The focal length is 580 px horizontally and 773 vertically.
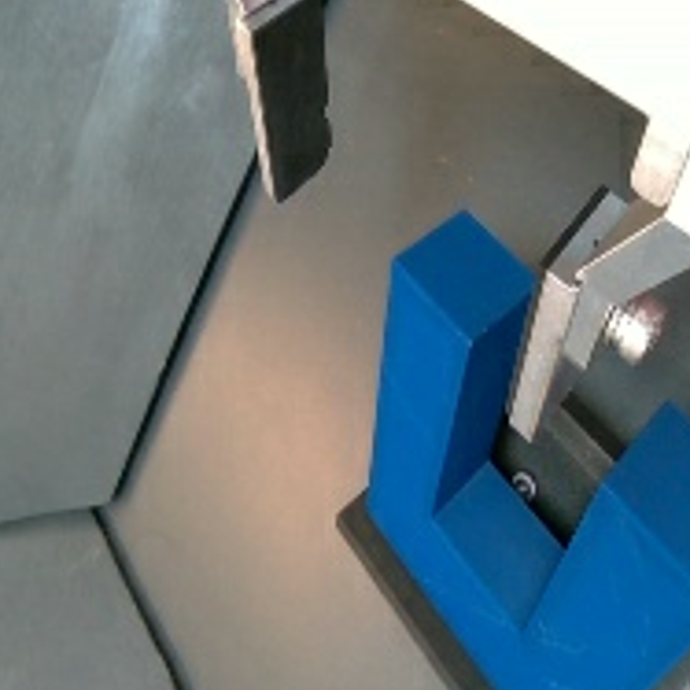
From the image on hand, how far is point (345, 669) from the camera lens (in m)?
0.267

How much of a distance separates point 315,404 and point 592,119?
0.514 feet

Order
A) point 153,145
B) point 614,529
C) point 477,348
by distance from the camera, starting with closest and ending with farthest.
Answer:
point 614,529 < point 477,348 < point 153,145

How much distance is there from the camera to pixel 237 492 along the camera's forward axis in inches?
12.40

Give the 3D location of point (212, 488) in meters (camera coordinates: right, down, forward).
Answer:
(-0.075, 0.061, 0.326)

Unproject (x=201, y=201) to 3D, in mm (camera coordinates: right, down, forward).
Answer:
(-78, -58, 321)

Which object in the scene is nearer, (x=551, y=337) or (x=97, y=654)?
(x=551, y=337)

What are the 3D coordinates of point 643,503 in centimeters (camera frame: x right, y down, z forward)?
(6.6, 2.6, 12.2)

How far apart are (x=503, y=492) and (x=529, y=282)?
2.59 inches

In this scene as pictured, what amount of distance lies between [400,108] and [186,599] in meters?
0.234

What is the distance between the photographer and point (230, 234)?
33.2cm

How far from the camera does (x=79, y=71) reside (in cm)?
30.3

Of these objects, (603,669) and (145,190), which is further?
(145,190)

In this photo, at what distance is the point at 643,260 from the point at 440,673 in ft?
0.464

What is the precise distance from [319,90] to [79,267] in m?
0.228

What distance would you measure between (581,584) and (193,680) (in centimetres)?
25.4

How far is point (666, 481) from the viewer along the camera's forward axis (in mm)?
125

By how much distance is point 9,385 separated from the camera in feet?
1.122

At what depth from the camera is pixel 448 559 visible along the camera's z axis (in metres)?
0.191

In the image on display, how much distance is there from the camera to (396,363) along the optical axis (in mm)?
176

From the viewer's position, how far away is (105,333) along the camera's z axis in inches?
13.27

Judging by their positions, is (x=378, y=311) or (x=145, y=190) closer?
(x=378, y=311)

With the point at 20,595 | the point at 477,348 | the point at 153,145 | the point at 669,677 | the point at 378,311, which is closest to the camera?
the point at 477,348
